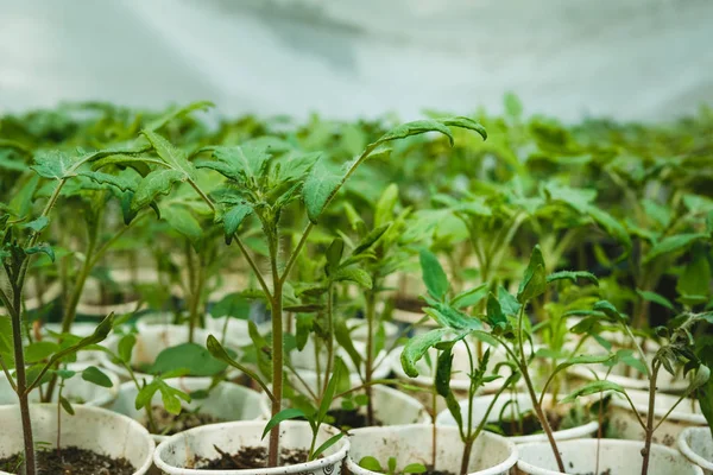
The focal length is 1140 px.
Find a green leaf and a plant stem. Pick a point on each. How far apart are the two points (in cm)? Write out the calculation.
Green leaf: at (76, 347), depth ≈ 45.5 cm
Plant stem: at (275, 350), depth ≈ 47.9 cm
Gap in the image plane ≈ 7.8 cm
Depth gap = 47.9 - 45.5 = 2.4 cm
Total distance = √(gap in the image plane² + depth gap²) = √(7.8² + 2.4²) = 8.2 cm
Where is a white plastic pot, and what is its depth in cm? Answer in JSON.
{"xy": [522, 407], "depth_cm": 59.5}
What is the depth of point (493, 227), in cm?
61.9
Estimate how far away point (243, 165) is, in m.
0.463
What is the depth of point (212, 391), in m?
0.601
